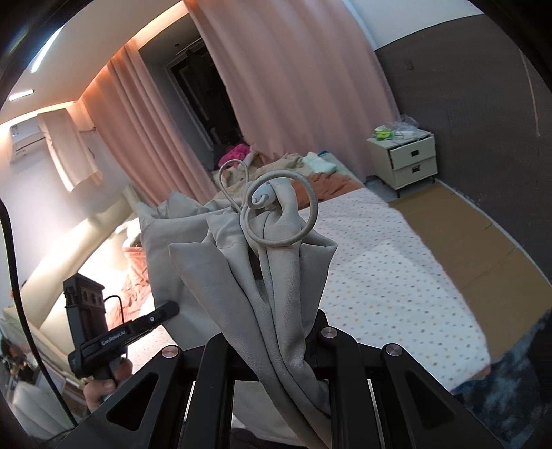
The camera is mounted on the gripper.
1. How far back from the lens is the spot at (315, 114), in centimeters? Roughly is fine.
About 149 cm from the camera.
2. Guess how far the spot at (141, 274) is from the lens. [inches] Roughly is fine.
Close to 48 in.
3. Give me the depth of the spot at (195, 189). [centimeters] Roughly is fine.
Maybe 187 cm.
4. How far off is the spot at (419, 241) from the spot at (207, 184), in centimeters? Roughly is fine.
It comes to 179 cm.
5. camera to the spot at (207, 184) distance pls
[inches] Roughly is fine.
Its depth is about 74 in.
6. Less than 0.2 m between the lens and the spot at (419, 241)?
no
